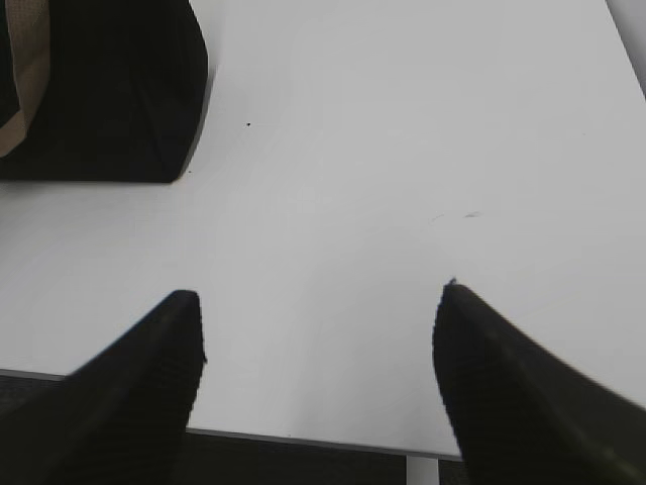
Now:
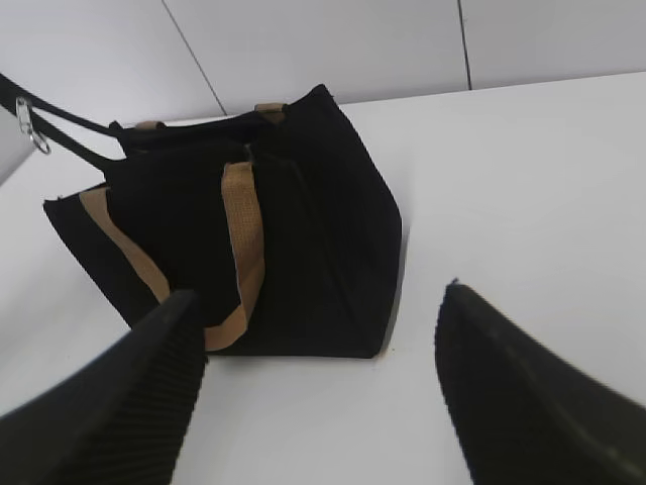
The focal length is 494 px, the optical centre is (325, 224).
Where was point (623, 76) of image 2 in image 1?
out of view
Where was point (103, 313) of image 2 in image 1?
out of view
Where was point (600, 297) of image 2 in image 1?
[377, 132]
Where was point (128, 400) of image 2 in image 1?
on the gripper
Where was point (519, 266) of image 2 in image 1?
[315, 107]
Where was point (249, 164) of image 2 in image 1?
out of view
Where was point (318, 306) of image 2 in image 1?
[113, 116]
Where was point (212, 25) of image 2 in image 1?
out of view
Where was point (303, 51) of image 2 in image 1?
out of view
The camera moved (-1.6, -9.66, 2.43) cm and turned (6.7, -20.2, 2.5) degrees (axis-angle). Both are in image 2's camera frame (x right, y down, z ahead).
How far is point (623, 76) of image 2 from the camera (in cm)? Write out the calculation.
Same point in image 1: out of view, so can't triangulate
Depth ≈ 54.7 cm
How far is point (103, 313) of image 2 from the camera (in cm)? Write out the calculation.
Same point in image 1: out of view, so can't triangulate
Depth ≈ 56.7 cm
